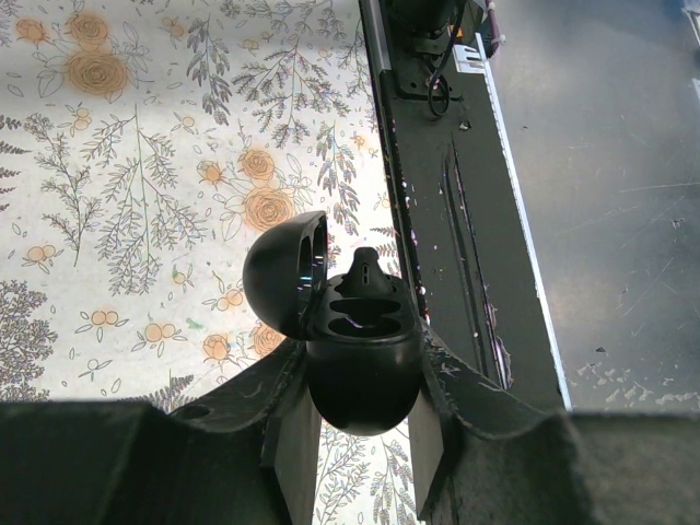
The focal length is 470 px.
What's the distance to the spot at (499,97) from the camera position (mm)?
The camera is 498 millimetres from the spot at (499,97).

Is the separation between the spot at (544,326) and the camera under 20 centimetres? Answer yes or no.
no

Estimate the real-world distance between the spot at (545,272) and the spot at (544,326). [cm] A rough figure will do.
roughly 5 centimetres

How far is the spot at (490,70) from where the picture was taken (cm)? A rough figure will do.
50 centimetres or so.

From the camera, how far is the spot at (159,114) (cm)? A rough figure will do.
I'd estimate 39 centimetres.

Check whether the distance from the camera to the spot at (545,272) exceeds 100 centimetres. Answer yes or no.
no

